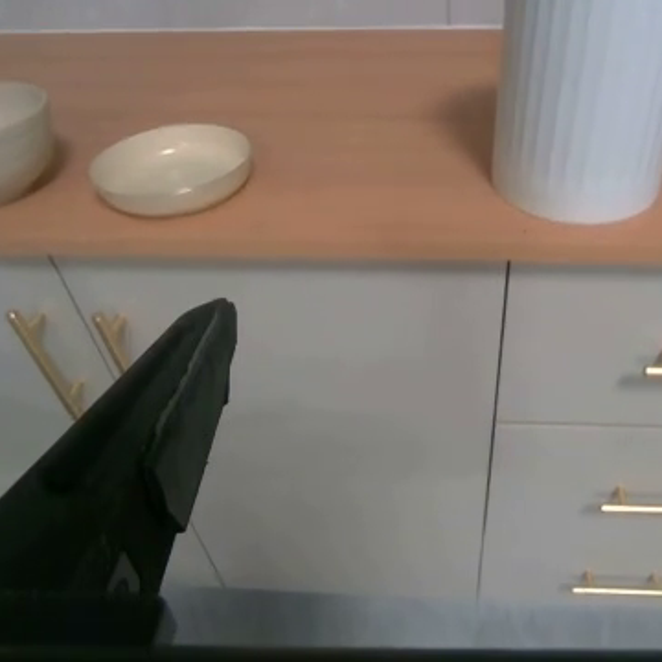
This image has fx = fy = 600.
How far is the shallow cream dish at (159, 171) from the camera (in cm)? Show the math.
Actual size: about 13.5 cm
Endpoints: (91, 171), (249, 171)
Apparent size = 249 - 91 = 158 px
Distance from the camera = focal length * actual size / apparent size = 600 * 13.5 / 158 = 51.3 cm
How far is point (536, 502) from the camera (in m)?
0.71
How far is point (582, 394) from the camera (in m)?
0.57
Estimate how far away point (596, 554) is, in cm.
78.5
